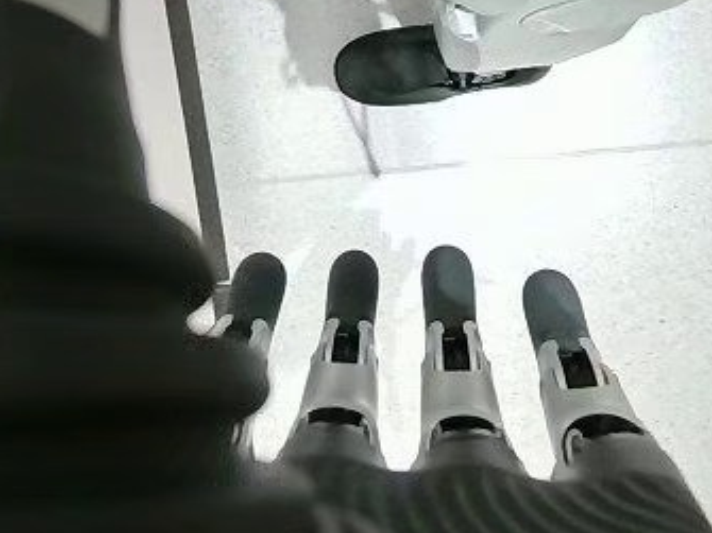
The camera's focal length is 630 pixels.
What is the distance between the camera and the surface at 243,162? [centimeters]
56.7 cm

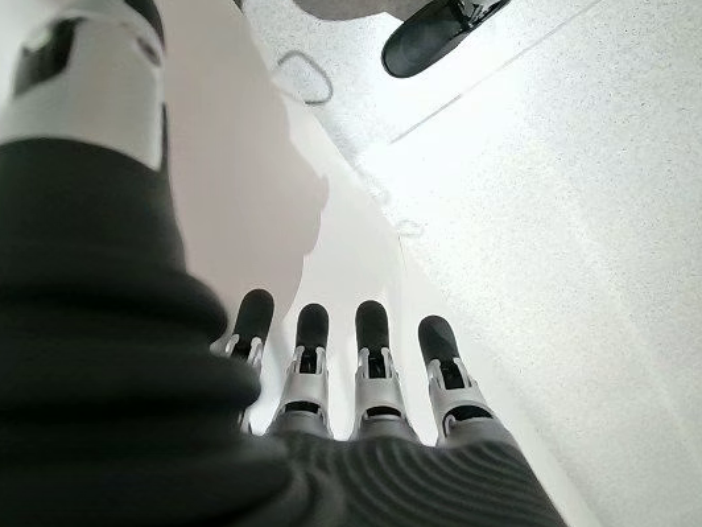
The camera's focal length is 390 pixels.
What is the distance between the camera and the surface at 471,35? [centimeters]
53.8 cm

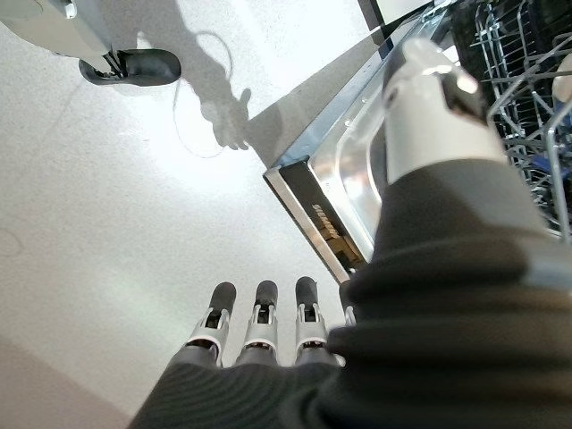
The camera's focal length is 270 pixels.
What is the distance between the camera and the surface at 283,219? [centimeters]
72.8 cm

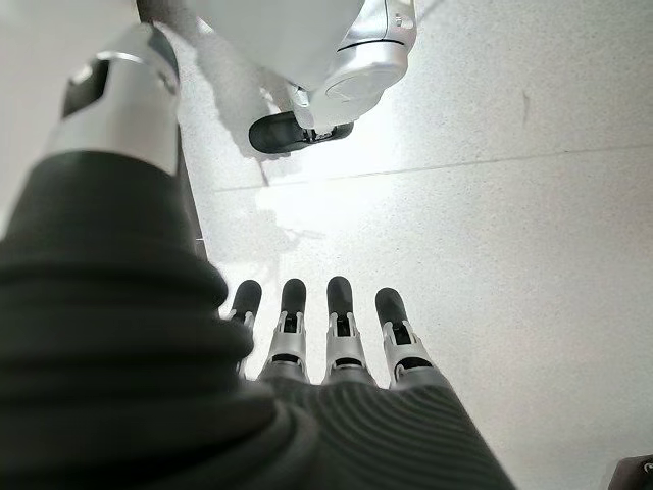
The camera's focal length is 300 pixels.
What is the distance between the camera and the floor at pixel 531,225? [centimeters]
58.8 cm

